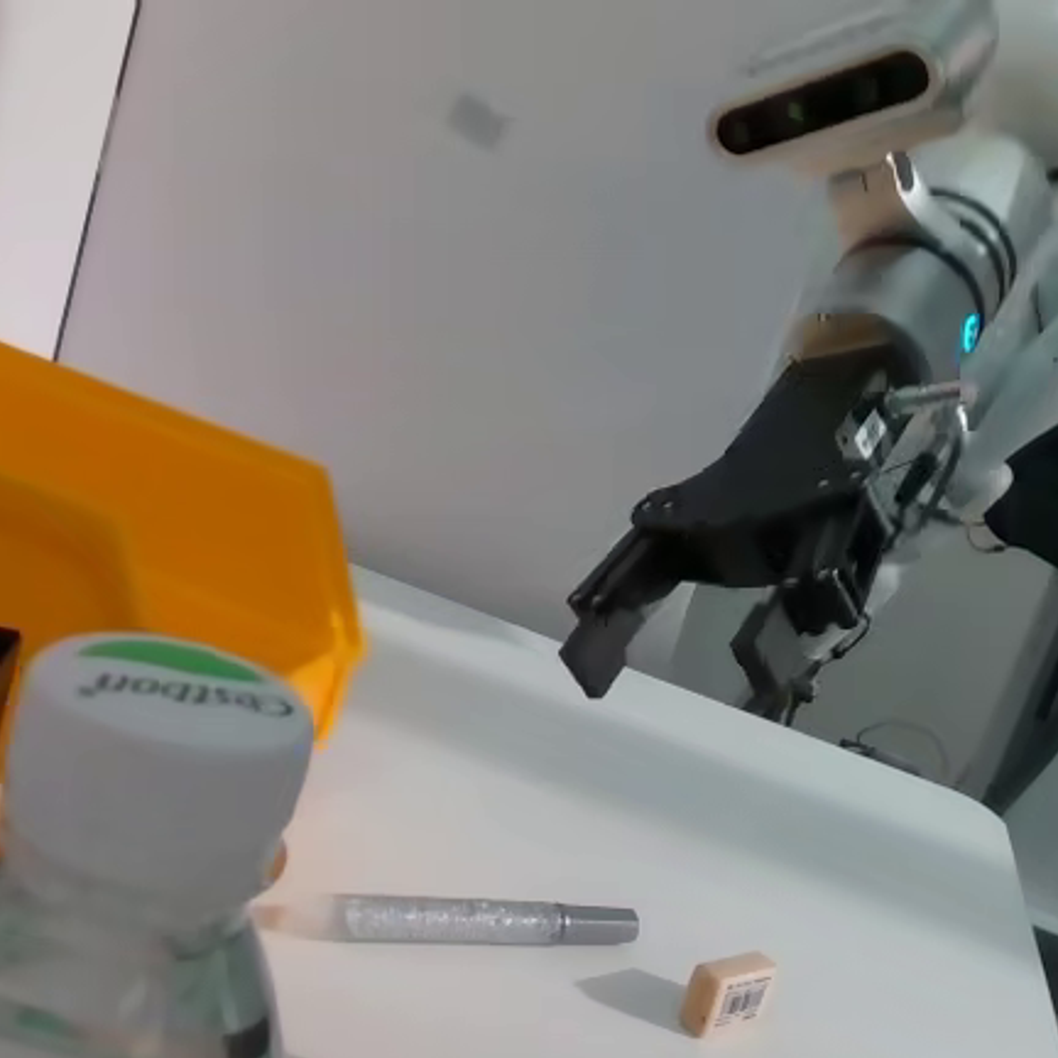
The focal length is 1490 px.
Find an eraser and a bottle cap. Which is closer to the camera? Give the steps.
Eraser: pixel (731, 990), depth ≈ 48.6 cm
Bottle cap: pixel (160, 753), depth ≈ 15.4 cm
Comparison: 15.4 < 48.6
Closer: bottle cap
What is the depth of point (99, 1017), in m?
0.164
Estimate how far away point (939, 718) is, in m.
2.261
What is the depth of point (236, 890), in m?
0.167
